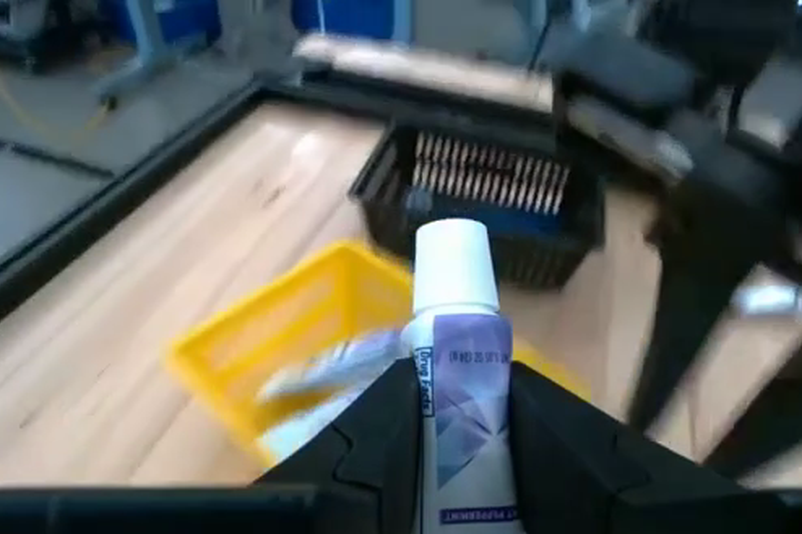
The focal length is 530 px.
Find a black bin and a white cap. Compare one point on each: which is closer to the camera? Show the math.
Black bin: at (439, 172), depth: about 40.4 cm
White cap: at (453, 278), depth: about 10.2 cm
Depths: 10.2 < 40.4
Closer to the camera: white cap
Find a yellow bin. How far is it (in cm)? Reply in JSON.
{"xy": [341, 297], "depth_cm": 28.8}
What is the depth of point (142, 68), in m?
2.358
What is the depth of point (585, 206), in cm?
36.1
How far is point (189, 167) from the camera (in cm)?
41.9
